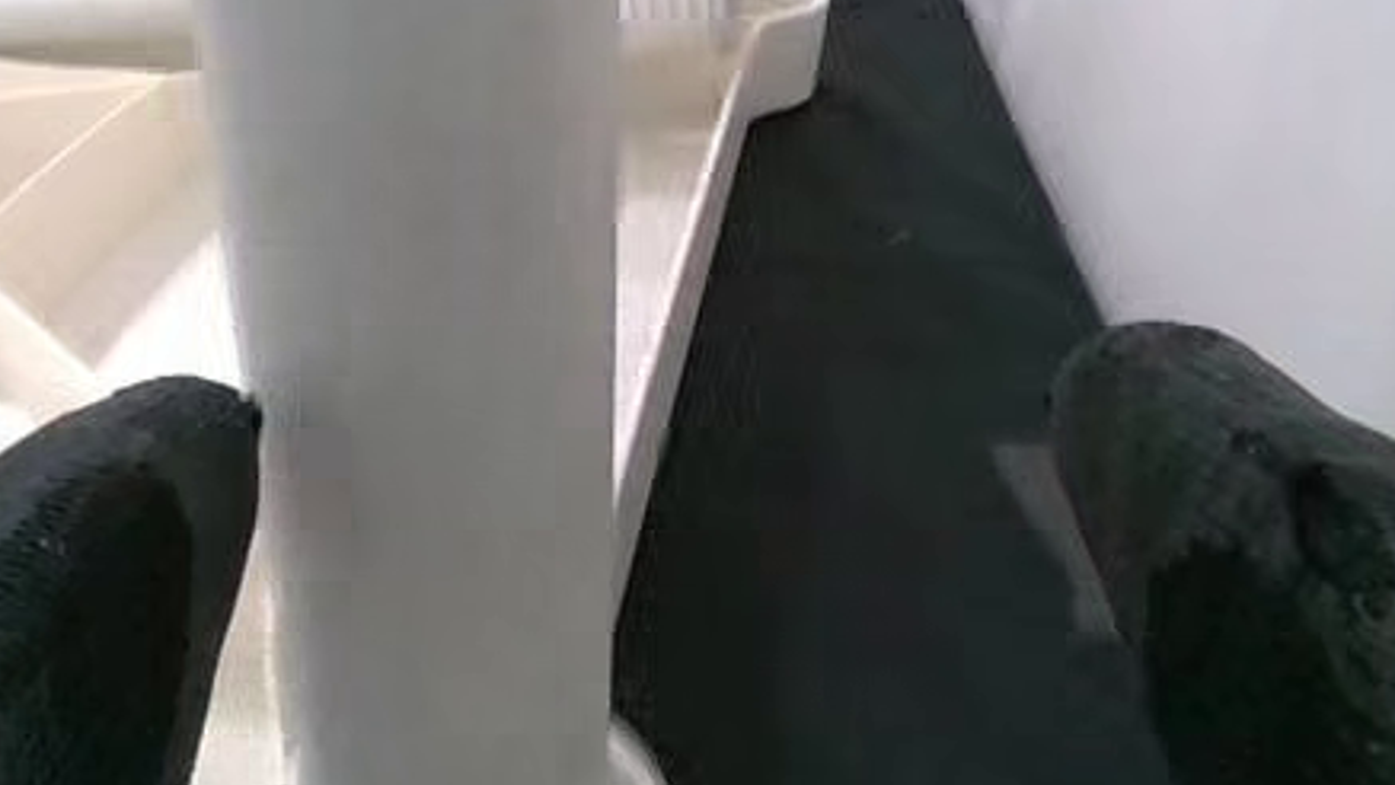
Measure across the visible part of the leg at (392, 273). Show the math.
Real size: about 3.0 cm
Endpoints: (231, 281), (614, 264)
Size in the image = sqrt((614 - 231)^2 + (281 - 264)^2) = 383 px
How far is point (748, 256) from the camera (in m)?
0.389
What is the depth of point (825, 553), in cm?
27.9
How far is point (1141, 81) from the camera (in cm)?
36.9
